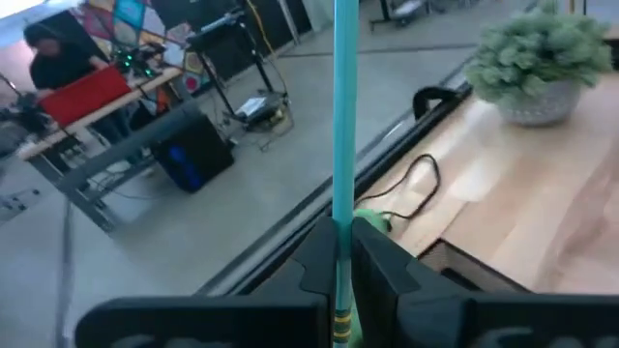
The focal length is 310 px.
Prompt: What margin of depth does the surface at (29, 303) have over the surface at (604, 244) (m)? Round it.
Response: about 1.9 meters

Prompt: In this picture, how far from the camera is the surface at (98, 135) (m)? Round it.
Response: about 3.1 meters

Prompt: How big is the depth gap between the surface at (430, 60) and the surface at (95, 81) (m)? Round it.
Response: about 0.7 meters

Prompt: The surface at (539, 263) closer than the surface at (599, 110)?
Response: yes

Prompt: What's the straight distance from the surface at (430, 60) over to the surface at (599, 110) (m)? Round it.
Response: about 2.7 meters

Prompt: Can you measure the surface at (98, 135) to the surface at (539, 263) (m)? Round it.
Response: about 3.7 meters

